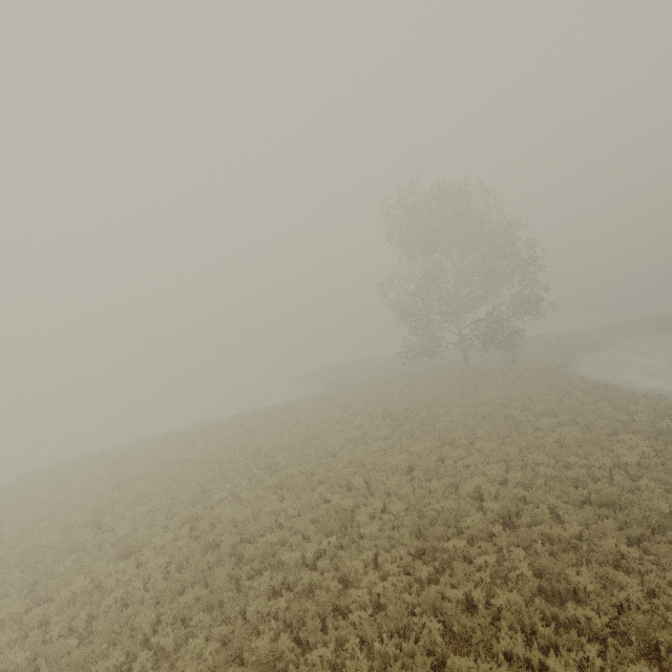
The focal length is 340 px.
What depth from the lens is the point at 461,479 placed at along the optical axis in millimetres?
13172

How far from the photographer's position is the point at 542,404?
19625 millimetres

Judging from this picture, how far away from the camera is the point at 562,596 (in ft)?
24.7

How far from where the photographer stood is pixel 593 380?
70.8 feet

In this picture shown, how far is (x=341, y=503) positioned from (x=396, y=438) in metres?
6.52

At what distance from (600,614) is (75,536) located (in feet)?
54.7

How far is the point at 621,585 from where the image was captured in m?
7.36

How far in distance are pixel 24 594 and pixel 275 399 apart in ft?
83.5

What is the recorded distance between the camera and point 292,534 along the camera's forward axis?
37.6 ft

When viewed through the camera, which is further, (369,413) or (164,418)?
(164,418)

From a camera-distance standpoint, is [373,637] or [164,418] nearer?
[373,637]

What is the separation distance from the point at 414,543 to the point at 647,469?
867cm

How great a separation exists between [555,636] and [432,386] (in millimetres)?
21276

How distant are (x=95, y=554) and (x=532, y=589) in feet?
47.0

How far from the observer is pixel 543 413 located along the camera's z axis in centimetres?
1783

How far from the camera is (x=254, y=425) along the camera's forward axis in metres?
24.7

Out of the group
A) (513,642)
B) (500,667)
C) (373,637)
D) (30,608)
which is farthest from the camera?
(30,608)

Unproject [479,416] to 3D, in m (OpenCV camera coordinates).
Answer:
(8.12, 4.55, 19.05)

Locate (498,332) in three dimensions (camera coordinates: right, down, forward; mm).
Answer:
(13255, -300, 27453)

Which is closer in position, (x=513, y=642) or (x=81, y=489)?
(x=513, y=642)

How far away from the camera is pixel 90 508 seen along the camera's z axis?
15.2 meters

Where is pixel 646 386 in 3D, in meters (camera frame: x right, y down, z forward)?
(19.19, 3.15, 20.78)

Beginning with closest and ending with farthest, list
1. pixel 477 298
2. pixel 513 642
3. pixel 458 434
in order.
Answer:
pixel 513 642
pixel 458 434
pixel 477 298
